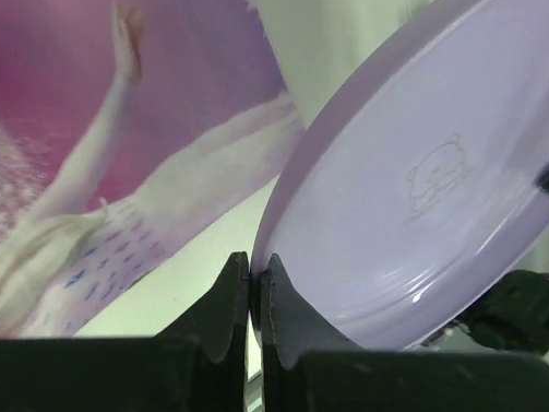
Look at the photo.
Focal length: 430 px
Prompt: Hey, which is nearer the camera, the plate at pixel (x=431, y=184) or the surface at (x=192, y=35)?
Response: The plate at pixel (x=431, y=184) is nearer.

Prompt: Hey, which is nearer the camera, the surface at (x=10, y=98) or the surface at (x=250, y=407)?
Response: The surface at (x=250, y=407) is nearer.

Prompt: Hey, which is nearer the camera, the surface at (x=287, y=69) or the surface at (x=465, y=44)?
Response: The surface at (x=465, y=44) is nearer.

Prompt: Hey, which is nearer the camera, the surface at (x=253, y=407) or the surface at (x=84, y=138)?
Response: The surface at (x=253, y=407) is nearer.

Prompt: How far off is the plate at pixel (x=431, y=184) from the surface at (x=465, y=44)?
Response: ~6.7cm

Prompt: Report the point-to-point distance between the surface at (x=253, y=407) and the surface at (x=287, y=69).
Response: roughly 27.2cm

